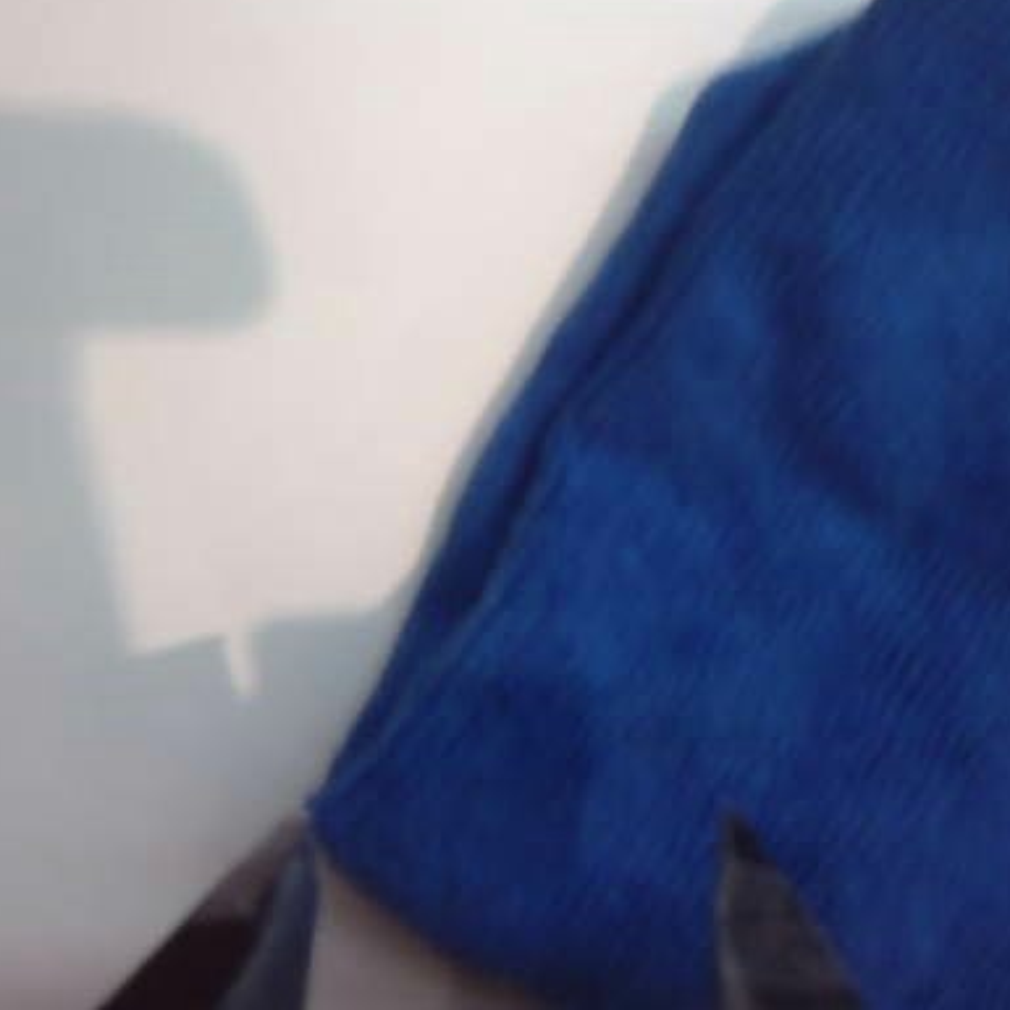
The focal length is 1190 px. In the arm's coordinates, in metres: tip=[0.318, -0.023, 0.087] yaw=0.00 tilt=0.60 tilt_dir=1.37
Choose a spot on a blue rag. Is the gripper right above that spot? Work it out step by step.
Blue rag: pixel (977, 541)
Going straight down, the gripper lands at: (498, 744)
Gap right in the picture: about 0.060 m
Gap up in the picture: about 0.023 m
Picture right, in the arm's axes = (cos(yaw), sin(yaw)) = (cos(0.00), sin(0.00)) = (1.000, 0.000)
Picture up, in the arm's axes = (-sin(yaw), cos(yaw)) = (0.000, 1.000)
Move = gap right * picture right + gap up * picture up = 0.060 * (1.000, 0.000) + 0.023 * (0.000, 1.000) = (0.060, 0.023) m
Goal = tip + move = (0.318, -0.023) + (0.060, 0.023) = (0.378, 0.000) m
Distance to move = sqrt(0.060^2 + 0.023^2) = 0.064 m
Lined up (within 0.02 m)? 0.064 >= 0.02, so no
